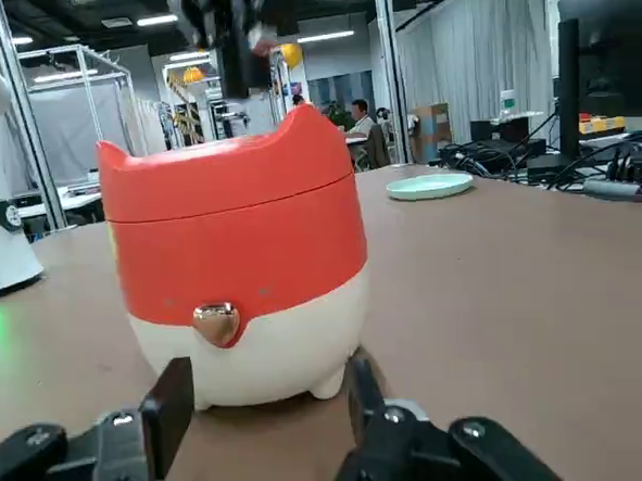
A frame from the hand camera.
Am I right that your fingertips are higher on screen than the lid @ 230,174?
No.

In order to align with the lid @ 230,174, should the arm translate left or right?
Left.

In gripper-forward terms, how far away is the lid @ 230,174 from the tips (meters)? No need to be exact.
0.07 meters.

